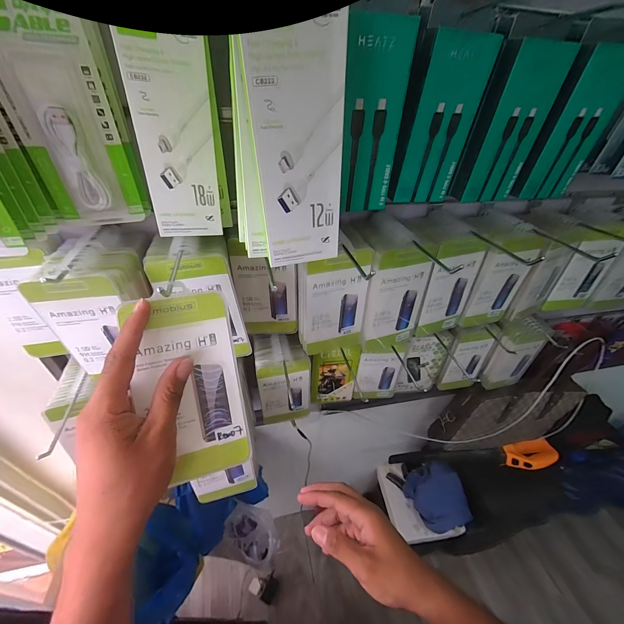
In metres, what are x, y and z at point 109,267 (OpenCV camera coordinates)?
(-0.214, -0.047, 0.310)

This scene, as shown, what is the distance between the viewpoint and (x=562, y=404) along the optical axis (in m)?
0.800

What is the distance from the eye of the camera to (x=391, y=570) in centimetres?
30.8

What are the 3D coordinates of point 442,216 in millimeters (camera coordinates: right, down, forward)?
(201, -147, 451)

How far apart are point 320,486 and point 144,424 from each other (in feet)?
0.879

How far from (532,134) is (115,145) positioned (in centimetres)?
46.2

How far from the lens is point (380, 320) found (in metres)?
0.420

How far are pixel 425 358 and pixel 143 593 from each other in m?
0.697

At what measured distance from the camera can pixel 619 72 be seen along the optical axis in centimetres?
31.7

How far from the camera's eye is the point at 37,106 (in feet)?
0.820

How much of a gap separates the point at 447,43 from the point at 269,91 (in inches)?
7.96

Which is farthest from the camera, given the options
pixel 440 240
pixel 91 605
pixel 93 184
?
pixel 440 240

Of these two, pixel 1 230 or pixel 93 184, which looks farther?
pixel 93 184

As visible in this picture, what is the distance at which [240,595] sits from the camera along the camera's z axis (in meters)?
1.067

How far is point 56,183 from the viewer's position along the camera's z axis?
299 mm

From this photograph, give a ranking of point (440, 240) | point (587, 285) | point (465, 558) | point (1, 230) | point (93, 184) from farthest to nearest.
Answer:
1. point (465, 558)
2. point (587, 285)
3. point (440, 240)
4. point (93, 184)
5. point (1, 230)

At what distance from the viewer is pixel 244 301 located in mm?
442

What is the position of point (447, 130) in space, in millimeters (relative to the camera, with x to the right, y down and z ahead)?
(148, -198, 319)

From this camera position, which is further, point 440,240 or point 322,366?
point 322,366

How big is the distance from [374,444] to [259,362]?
84.3cm

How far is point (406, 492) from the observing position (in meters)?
1.054

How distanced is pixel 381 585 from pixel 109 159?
0.519 m

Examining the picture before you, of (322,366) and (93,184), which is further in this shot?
(322,366)
